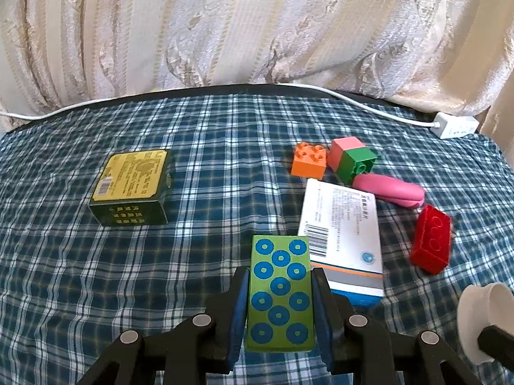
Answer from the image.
Using top-left origin pixel coordinates, which of the orange brick at (309, 159) or the green block at (280, 294) has the minimum vertical coordinate?
the orange brick
Would a depth camera at this viewpoint give the green block at (280, 294) a greater depth reading than the orange brick at (309, 159)?
no
